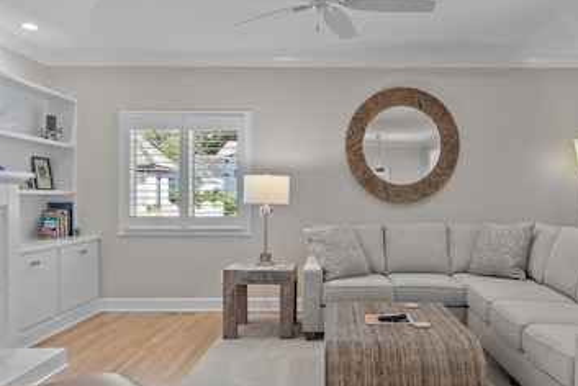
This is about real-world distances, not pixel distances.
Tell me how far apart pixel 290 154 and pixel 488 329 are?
2.68 metres

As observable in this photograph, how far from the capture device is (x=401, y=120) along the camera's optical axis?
5225mm

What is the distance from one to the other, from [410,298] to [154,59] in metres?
3.49

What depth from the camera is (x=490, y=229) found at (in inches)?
179

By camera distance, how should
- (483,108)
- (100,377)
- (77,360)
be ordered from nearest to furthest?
1. (100,377)
2. (77,360)
3. (483,108)

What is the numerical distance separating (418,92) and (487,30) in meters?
0.92

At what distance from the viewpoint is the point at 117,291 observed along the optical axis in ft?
17.9

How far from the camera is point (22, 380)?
328 centimetres

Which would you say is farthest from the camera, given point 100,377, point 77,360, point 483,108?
point 483,108

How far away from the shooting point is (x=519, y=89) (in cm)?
513

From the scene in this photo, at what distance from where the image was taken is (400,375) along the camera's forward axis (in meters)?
2.52

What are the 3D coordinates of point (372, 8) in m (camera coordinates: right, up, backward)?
(0.48, 1.05, -2.91)

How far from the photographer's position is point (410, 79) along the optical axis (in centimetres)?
523

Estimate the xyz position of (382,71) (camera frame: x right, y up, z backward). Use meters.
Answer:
(0.98, 1.26, -5.24)

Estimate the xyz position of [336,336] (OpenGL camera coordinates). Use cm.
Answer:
(26, -77, -274)

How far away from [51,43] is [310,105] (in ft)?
8.17

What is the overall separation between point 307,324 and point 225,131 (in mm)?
2212

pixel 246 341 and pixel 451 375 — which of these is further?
pixel 246 341

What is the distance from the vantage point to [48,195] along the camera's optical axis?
518 centimetres

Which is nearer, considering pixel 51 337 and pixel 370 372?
pixel 370 372

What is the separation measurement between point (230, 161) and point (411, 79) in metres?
2.06

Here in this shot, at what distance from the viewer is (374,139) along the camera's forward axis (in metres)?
5.23

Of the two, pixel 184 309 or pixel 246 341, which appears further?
pixel 184 309
